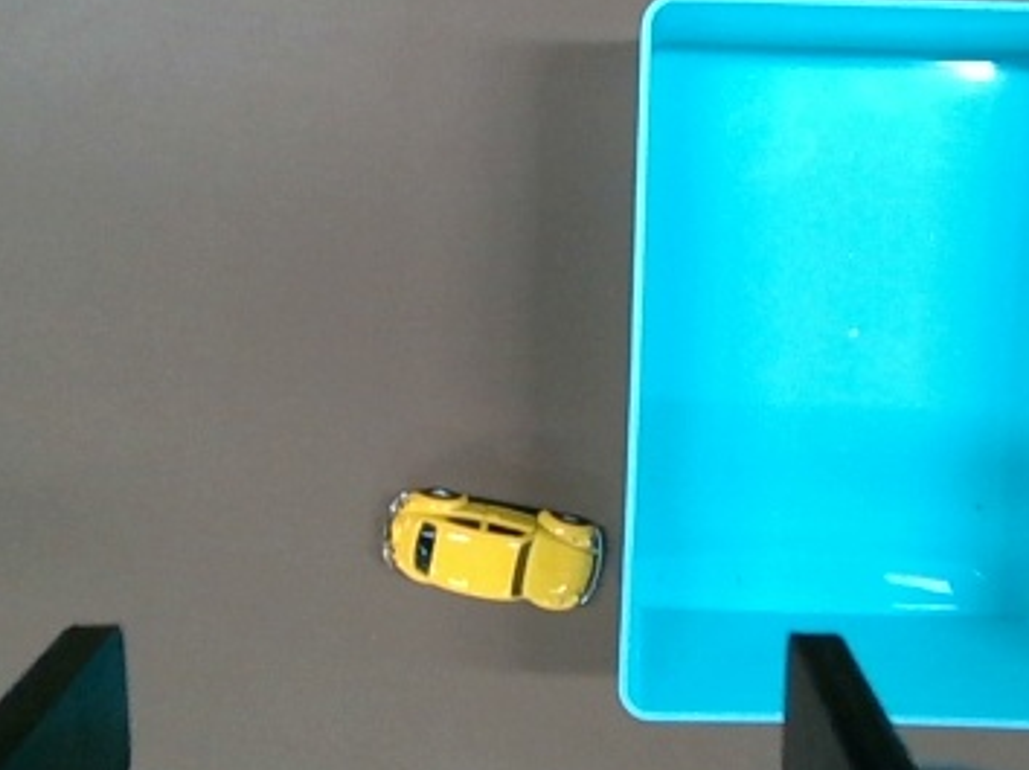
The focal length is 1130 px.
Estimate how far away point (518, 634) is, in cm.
60.3
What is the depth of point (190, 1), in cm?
57.5
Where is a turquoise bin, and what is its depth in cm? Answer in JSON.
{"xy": [914, 265], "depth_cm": 58.1}
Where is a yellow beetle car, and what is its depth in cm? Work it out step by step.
Position in the image: (498, 550)
Opposite edges: (384, 528), (601, 571)
Size in the image = √((601 - 384)² + (571 - 528)²) = 221 px
Real size ≈ 11.4 cm
Depth = focal length × real size / size in the image = 1130 × 11.4 / 221 = 58.3 cm
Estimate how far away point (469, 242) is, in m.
0.585
